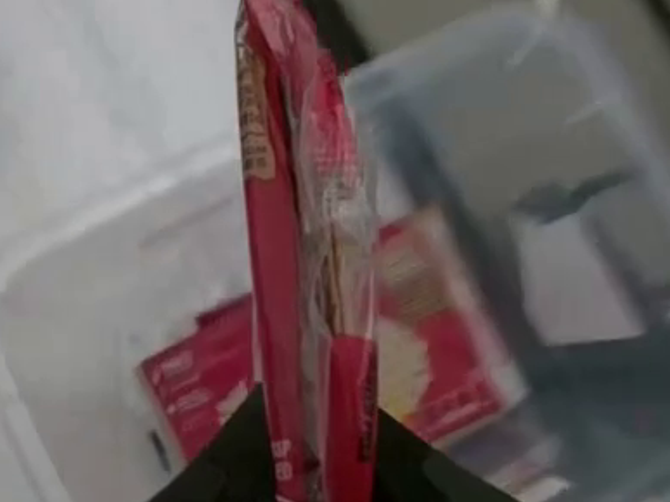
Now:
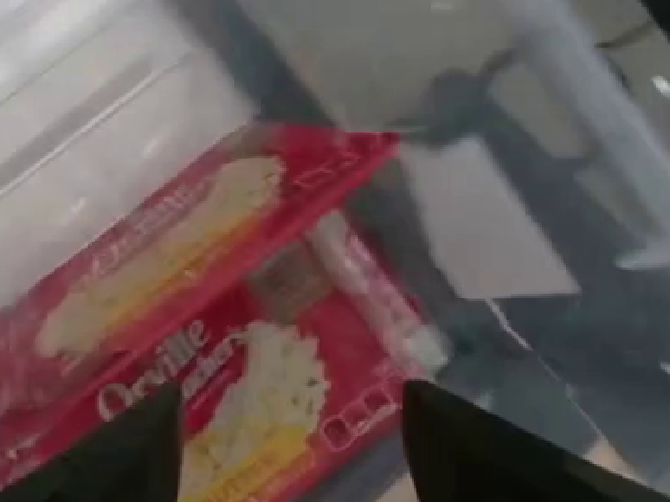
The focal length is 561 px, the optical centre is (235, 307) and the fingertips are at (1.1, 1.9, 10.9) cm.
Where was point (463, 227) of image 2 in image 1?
[556, 285]
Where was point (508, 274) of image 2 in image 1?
[587, 322]
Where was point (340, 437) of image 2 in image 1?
[434, 418]
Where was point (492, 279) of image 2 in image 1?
[573, 326]
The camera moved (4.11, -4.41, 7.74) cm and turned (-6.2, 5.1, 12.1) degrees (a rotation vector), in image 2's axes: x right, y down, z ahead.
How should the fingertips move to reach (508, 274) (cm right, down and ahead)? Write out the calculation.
Match in image 1: (587, 322)
Lens distortion: small
Corrected for the turn = (587, 322) rotated by (6.2, -5.1, -12.1) degrees = (514, 196)
Disparity in y = 196 − 274 = -78 px
Pixels from centre = 196 − 307 = -111 px
Depth = (focal length × move down − pixels from centre × move ahead) / disparity = (561 × (-4.41) − (-111) × 7.74) / (-78) = (-2474.01 − (-859.14)) / (-78) = -1614.87 / (-78) = 20.7 cm
Right of the camera = (x − centre x) × depth / focal length = (508 − 235) × 20.7 / 561 = 10.1 cm
Down from the camera = (y − centre y) × depth / focal length = (274 − 307) × 20.7 / 561 = -1.2 cm
Offset = (right, down, depth) − fingertips = (10.1, -1.2, 20.7) − (1.1, 1.9, 10.9) = (9.0, -3.1, 9.8) cm
Between the fingers? no
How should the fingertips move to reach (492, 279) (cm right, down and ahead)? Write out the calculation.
Match in image 1: (573, 326)
Lens distortion: small
Corrected for the turn = (573, 326) rotated by (6.2, -5.1, -12.1) degrees = (502, 203)
Disparity in y = 203 − 279 = -76 px
Pixels from centre = 203 − 307 = -104 px
Depth = (focal length × move down − pixels from centre × move ahead) / disparity = (561 × (-4.41) − (-104) × 7.74) / (-76) = (-2474.01 − (-804.96)) / (-76) = -1669.05 / (-76) = 22.0 cm
Right of the camera = (x − centre x) × depth / focal length = (492 − 235) × 22.0 / 561 = 10.1 cm
Down from the camera = (y − centre y) × depth / focal length = (279 − 307) × 22.0 / 561 = -1.1 cm
Offset = (right, down, depth) − fingertips = (10.1, -1.1, 22.0) − (1.1, 1.9, 10.9) = (9.0, -3.0, 11.1) cm
Between the fingers? no
